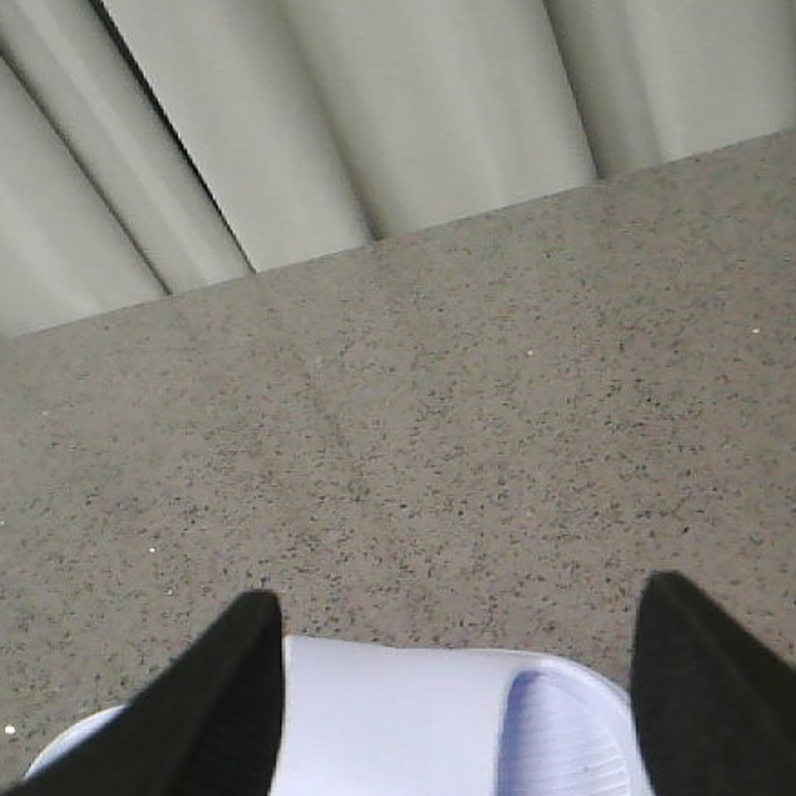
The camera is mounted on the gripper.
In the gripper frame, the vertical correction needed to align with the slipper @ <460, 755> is 4.8 inches down.
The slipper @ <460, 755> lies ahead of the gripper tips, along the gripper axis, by 4.6 inches.
